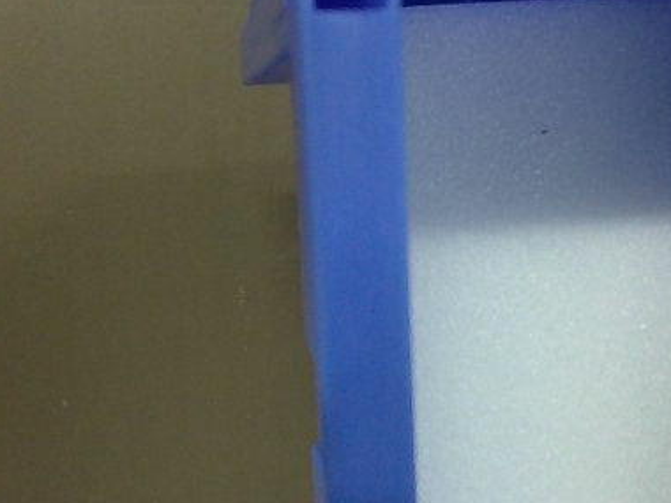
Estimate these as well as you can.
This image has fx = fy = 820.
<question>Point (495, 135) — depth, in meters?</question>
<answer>0.227 m</answer>
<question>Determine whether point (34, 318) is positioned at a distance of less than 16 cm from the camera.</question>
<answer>nope</answer>
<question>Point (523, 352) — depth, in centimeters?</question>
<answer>23.8 cm</answer>
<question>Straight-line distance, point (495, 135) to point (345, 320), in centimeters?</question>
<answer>14.1 cm</answer>
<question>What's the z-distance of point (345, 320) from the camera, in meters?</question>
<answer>0.099 m</answer>
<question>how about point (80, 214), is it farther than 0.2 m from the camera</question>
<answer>yep</answer>
